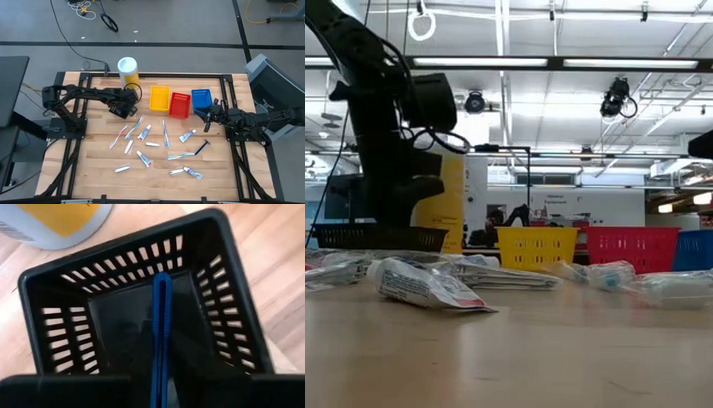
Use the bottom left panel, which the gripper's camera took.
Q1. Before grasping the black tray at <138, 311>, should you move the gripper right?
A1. Nope.

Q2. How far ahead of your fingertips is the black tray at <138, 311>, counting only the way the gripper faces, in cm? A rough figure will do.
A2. 3cm.

